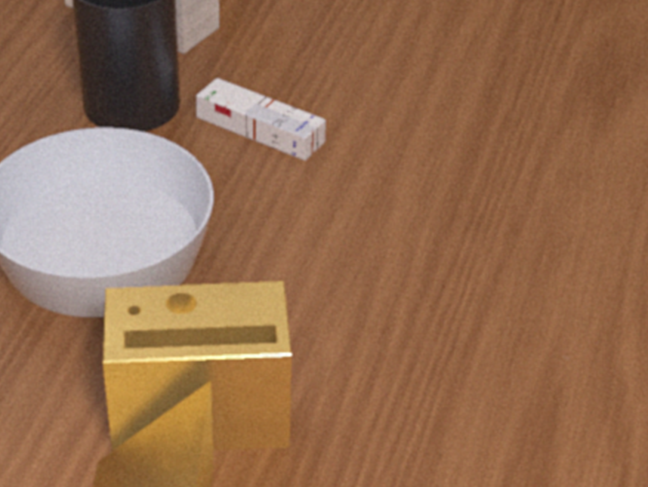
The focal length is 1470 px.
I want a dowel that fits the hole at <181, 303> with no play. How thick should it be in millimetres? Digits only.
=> 15
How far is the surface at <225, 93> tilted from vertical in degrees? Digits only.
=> 90
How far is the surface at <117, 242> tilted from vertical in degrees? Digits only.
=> 90
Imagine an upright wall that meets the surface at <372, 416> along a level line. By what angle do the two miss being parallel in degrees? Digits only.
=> 90
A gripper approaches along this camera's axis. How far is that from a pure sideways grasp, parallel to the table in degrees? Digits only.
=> 41
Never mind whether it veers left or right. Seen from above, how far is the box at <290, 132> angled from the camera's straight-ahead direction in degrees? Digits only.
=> 60
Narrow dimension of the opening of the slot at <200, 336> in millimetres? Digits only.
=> 12
